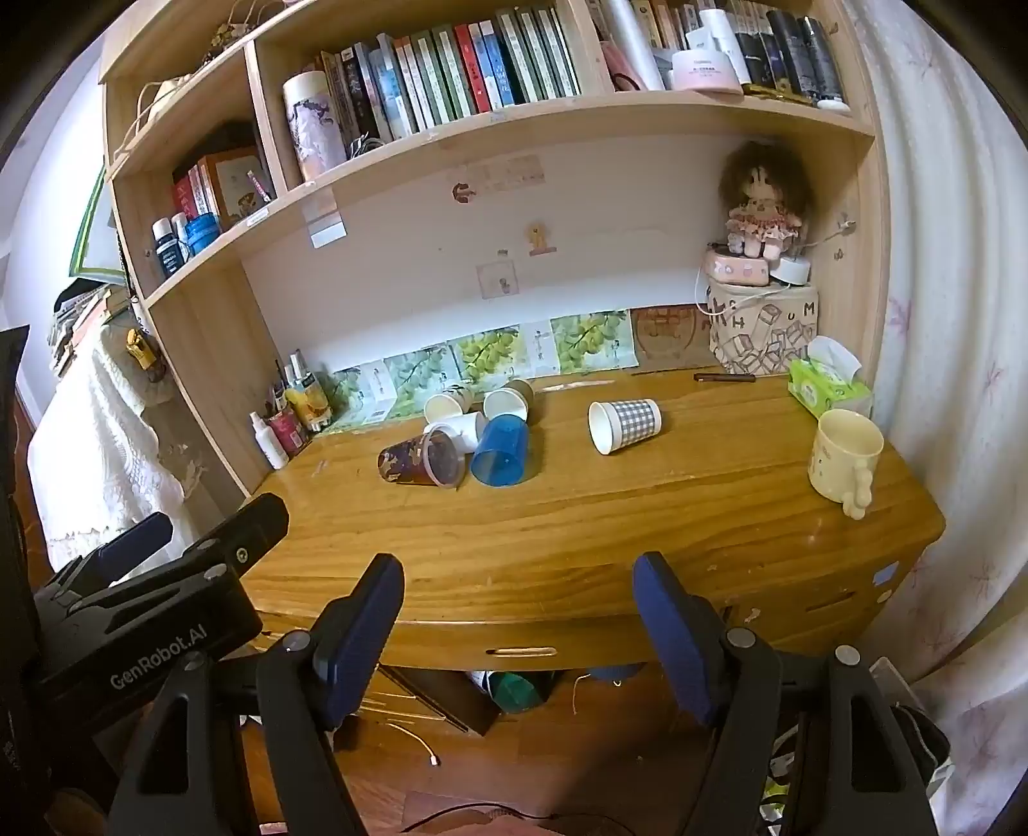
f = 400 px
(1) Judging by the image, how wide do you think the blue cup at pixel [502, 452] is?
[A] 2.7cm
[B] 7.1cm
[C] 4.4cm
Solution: [B] 7.1cm
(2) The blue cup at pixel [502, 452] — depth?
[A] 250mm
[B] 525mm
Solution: [B] 525mm
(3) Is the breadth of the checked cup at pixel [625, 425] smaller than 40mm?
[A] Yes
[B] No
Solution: [B] No
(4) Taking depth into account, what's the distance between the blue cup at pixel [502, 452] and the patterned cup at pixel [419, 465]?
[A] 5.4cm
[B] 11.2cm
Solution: [B] 11.2cm
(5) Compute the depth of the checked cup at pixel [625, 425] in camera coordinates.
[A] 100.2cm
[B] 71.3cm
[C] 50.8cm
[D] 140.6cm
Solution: [C] 50.8cm
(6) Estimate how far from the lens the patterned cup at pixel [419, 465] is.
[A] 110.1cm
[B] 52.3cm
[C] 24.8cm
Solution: [B] 52.3cm
